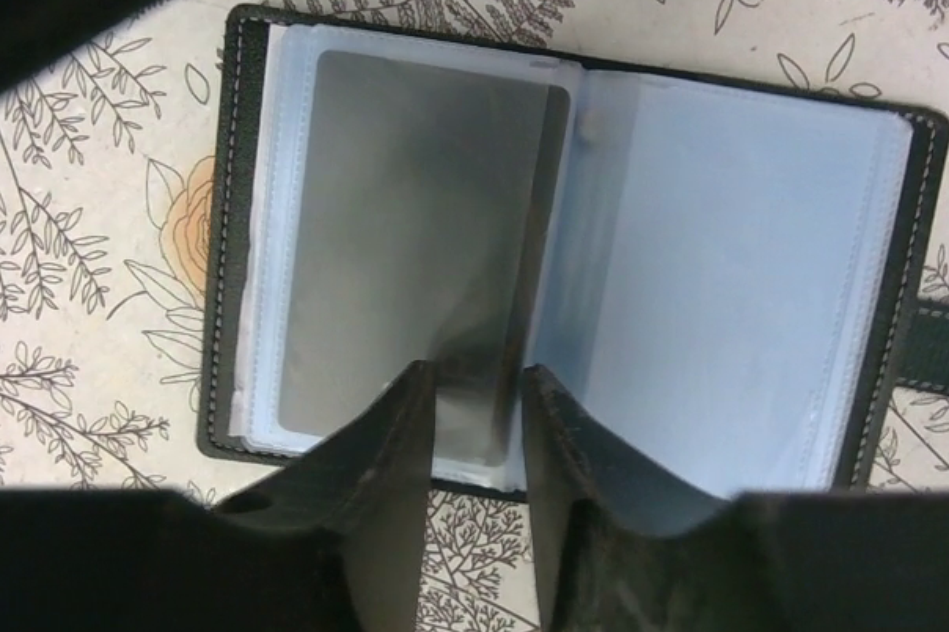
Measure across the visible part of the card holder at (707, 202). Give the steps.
Physical size ≈ 16.1 cm
Opposite edges: (212, 228), (904, 332)
Size in the image = √((904 − 212)² + (332 − 228)²) = 700 px
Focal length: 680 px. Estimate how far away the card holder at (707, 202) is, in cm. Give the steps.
Distance = focal length × physical size ÷ size in the image = 680 × 16.1 ÷ 700 = 15.6 cm
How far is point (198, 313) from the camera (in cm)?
16.2
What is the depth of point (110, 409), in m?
0.166
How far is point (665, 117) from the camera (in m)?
0.150
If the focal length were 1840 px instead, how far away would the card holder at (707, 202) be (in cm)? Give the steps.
Distance = focal length × physical size ÷ size in the image = 1840 × 16.1 ÷ 700 = 42.3 cm
